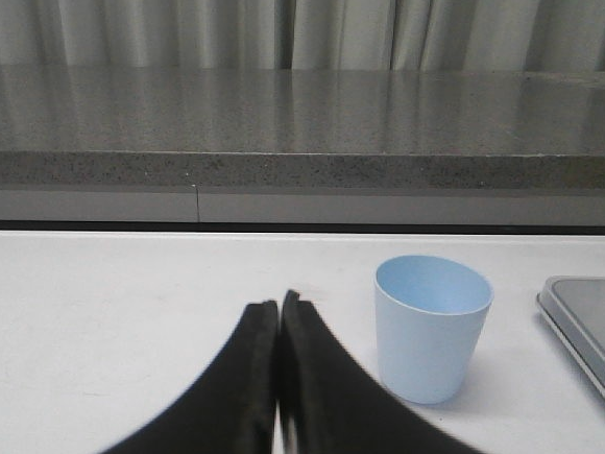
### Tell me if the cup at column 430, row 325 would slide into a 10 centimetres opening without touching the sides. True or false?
true

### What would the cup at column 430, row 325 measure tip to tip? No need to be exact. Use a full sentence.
From one end to the other, the cup at column 430, row 325 is roughly 10 centimetres.

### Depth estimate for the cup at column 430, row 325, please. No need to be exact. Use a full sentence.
The cup at column 430, row 325 is at a depth of 32 centimetres.

